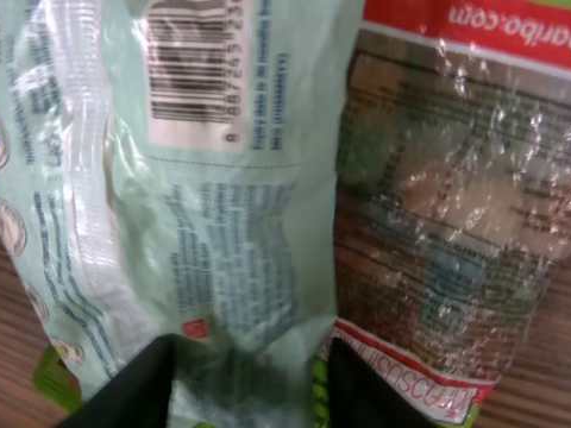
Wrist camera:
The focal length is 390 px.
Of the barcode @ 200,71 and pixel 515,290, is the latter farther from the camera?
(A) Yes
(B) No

(A)

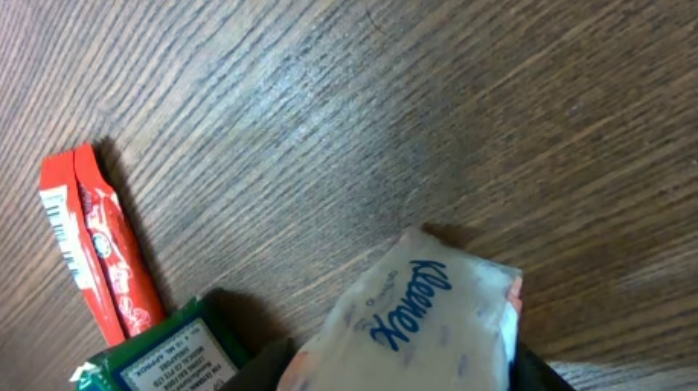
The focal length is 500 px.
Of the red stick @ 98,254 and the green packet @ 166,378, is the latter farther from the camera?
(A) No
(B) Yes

(A)

